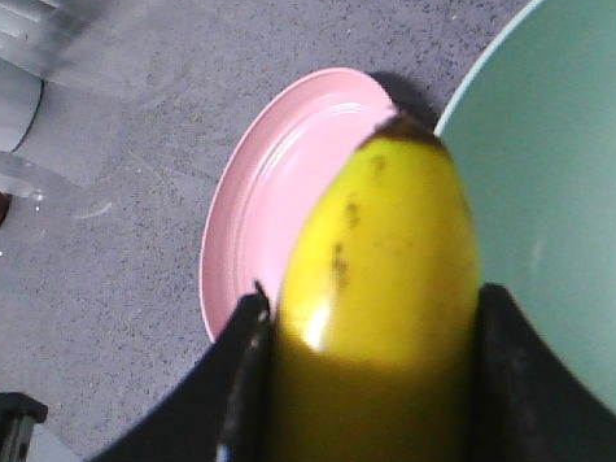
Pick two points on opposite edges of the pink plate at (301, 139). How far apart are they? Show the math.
Real size ≈ 18.7 cm
Opposite edges: (202, 307), (352, 70)
Size in pixels = √((352 - 202)² + (307 - 70)²) = 280 px
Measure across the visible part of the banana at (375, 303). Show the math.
Real size ≈ 3.1 cm
Opposite edges: (280, 295), (475, 313)
Size in pixels = √((475 - 280)² + (313 - 295)²) = 196 px
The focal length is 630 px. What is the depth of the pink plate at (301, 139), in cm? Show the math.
Depth = focal length · real size / size in pixels = 630 · 18.7 / 280 = 42.1 cm
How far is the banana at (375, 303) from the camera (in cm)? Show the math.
Depth = focal length · real size / size in pixels = 630 · 3.1 / 196 = 10.0 cm
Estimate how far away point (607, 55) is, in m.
0.22
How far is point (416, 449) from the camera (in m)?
0.09
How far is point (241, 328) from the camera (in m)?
0.10
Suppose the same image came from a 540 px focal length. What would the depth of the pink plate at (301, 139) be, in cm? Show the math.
Depth = focal length · real size / size in pixels = 540 · 18.7 / 280 = 36.1 cm
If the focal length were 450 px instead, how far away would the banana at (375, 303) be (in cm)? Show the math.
Depth = focal length · real size / size in pixels = 450 · 3.1 / 196 = 7.1 cm
